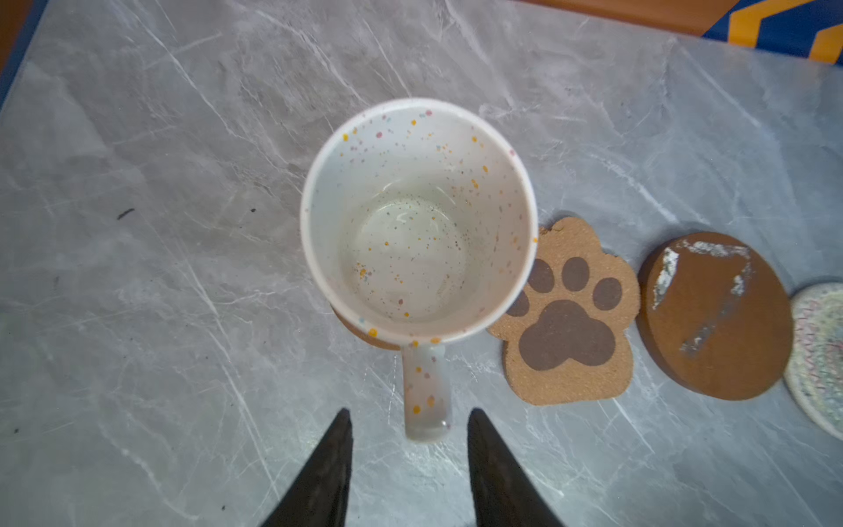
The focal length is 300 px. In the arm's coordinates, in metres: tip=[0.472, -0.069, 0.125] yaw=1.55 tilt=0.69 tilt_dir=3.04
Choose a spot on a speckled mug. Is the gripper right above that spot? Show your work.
Speckled mug: pixel (419, 225)
Where the gripper would land: (406, 418)
Error right in the image ≈ 0.014 m
Error up in the image ≈ 0.095 m
Image right, in the arm's axes = (cos(yaw), sin(yaw)) = (cos(1.55), sin(1.55)) = (0.021, 1.000)
Image up, in the arm's axes = (-sin(yaw), cos(yaw)) = (-1.000, 0.021)
Move = error right * image right + error up * image up = 0.014 * (0.021, 1.000) + 0.095 * (-1.000, 0.021) = (-0.095, 0.016) m
Goal = tip + move = (0.472, -0.069) + (-0.095, 0.016) = (0.377, -0.053) m
Length of the move = sqrt((-0.095)^2 + 0.016^2) = 0.096 m
Lined up (within 0.02 m)? 0.096 >= 0.02, so no
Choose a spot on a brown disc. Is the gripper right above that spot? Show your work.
Brown disc: pixel (715, 321)
Where the gripper would land: (406, 418)
Error right in the image ≈ 0.222 m
Error up in the image ≈ 0.033 m
Image right, in the arm's axes = (cos(yaw), sin(yaw)) = (cos(1.55), sin(1.55)) = (0.021, 1.000)
Image up, in the arm's axes = (-sin(yaw), cos(yaw)) = (-1.000, 0.021)
Move = error right * image right + error up * image up = 0.222 * (0.021, 1.000) + 0.033 * (-1.000, 0.021) = (-0.028, 0.223) m
Goal = tip + move = (0.472, -0.069) + (-0.028, 0.223) = (0.444, 0.154) m
Length of the move = sqrt((-0.028)^2 + 0.223^2) = 0.225 m
Lined up (within 0.02 m)? 0.225 >= 0.02, so no
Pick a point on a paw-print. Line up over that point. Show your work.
Paw-print: pixel (563, 324)
Where the gripper would land: (406, 418)
Error right in the image ≈ 0.114 m
Error up in the image ≈ 0.031 m
Image right, in the arm's axes = (cos(yaw), sin(yaw)) = (cos(1.55), sin(1.55)) = (0.021, 1.000)
Image up, in the arm's axes = (-sin(yaw), cos(yaw)) = (-1.000, 0.021)
Move = error right * image right + error up * image up = 0.114 * (0.021, 1.000) + 0.031 * (-1.000, 0.021) = (-0.029, 0.115) m
Goal = tip + move = (0.472, -0.069) + (-0.029, 0.115) = (0.443, 0.046) m
Length of the move = sqrt((-0.029)^2 + 0.115^2) = 0.119 m
Lined up before the move (within 0.02 m)? 0.119 >= 0.02, so no
